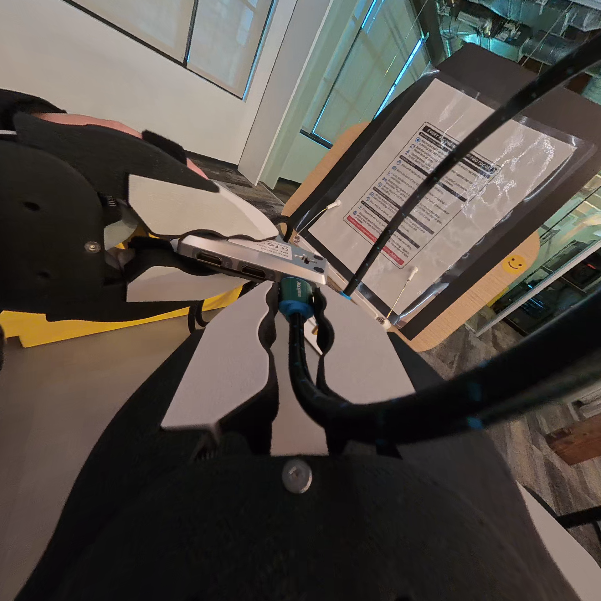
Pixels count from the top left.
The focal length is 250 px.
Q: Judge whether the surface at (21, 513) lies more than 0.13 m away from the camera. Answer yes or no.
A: yes
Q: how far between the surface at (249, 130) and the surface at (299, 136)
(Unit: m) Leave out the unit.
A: 0.90
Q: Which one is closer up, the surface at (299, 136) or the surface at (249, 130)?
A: surface at (249, 130)
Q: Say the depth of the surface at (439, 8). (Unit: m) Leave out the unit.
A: 3.05
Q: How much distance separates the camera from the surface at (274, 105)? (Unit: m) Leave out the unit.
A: 2.93
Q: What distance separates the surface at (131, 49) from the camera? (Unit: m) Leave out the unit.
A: 2.03
